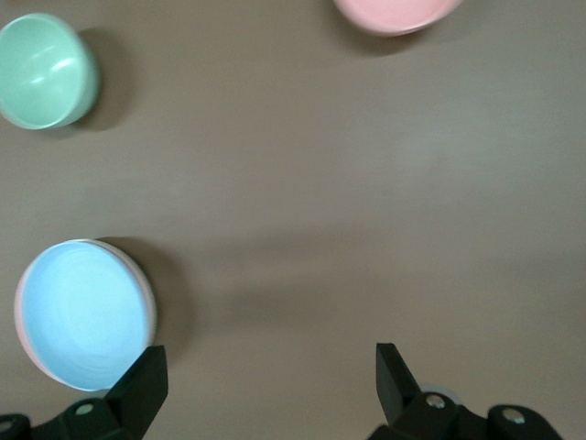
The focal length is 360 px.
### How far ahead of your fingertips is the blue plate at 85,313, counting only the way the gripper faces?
About 11.9 in along the axis.

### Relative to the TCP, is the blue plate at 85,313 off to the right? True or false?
false

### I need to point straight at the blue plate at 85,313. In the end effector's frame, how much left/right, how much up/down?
You'd move 10.6 in to the left and 3.9 in down.

